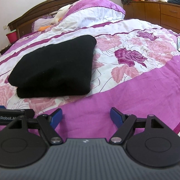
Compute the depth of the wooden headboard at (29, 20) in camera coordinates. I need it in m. ~1.499 meters.
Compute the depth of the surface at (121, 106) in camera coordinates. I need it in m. ~0.156 meters.
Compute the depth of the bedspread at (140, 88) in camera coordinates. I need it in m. ~0.173 meters.
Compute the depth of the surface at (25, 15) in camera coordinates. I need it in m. ~1.412 meters.
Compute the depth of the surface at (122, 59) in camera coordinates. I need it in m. ~0.241 meters.
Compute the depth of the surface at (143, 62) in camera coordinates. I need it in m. ~0.228 meters.
